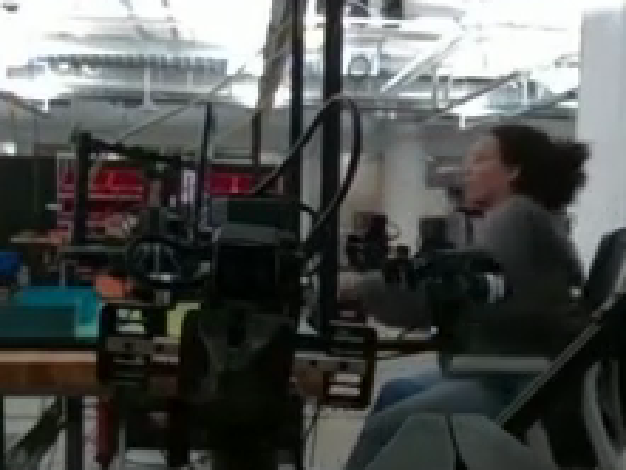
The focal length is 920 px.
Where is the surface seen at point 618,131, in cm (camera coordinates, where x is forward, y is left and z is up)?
(509.9, -172.2, 57.7)

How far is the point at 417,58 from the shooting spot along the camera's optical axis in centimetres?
552.3

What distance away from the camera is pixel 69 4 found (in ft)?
18.419

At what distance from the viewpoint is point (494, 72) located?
5535 millimetres

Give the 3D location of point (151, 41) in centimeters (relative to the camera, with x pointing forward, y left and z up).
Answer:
(569.7, 96.0, 116.0)

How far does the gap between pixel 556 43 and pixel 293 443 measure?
202.54 inches

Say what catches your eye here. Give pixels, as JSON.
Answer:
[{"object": "seated person", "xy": [531, 247]}]

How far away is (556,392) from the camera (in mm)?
774

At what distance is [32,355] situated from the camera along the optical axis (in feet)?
5.972

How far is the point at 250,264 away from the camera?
645 mm

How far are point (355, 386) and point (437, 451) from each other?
2.047ft

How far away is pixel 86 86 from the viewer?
5.697 m

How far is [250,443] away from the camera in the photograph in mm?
763
